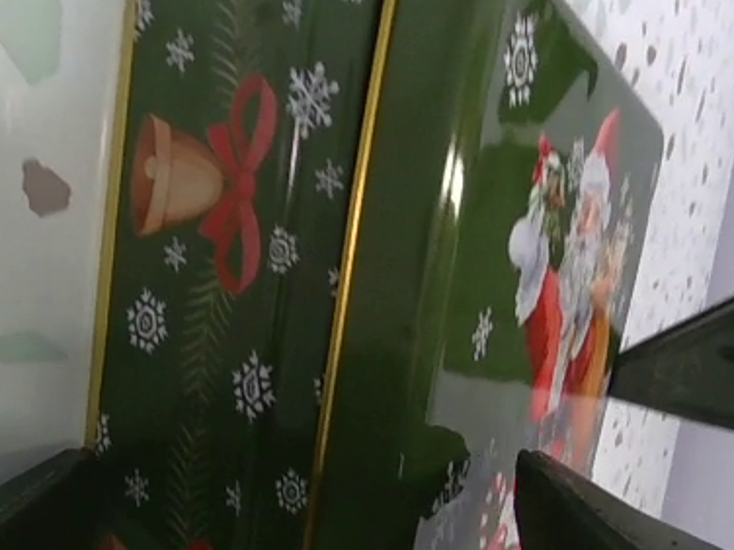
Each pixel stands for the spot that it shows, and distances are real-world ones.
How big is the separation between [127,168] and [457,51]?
66 millimetres

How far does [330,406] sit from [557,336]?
7.0 centimetres

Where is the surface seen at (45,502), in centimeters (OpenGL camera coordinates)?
(-5.1, -3.6, -11.6)

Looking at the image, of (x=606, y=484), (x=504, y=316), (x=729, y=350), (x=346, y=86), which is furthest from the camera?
(x=606, y=484)

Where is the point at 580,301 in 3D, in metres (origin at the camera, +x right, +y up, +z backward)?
(0.050, -0.006, -0.179)

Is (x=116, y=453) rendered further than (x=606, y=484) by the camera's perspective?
No

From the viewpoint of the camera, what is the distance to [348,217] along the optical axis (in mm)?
114

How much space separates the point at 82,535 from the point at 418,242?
0.268 ft

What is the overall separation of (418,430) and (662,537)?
3.6 cm

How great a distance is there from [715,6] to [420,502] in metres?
0.54

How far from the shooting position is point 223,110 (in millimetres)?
126

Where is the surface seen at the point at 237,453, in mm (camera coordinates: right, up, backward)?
(-21, -30, -123)

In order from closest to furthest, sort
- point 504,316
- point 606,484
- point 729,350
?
1. point 504,316
2. point 729,350
3. point 606,484

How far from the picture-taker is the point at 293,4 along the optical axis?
0.12 meters

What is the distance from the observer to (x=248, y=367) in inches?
4.82

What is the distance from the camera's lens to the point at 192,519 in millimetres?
129

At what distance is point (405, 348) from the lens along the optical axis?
10.9 centimetres

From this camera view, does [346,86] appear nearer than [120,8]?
Yes

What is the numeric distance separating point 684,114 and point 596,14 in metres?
0.20

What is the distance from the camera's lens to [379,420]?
0.11 m

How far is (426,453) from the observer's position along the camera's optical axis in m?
0.11

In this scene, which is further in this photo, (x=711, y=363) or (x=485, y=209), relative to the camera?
(x=711, y=363)

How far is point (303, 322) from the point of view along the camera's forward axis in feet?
0.38
